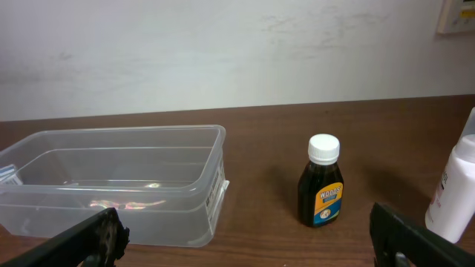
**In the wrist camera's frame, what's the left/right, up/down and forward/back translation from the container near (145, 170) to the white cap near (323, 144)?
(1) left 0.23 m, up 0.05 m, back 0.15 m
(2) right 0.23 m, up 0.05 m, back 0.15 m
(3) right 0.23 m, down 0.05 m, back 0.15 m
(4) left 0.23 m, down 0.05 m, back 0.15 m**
2

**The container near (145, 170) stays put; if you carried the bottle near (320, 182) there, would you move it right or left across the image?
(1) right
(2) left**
2

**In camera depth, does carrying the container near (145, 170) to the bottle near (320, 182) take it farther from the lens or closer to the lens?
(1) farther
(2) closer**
2

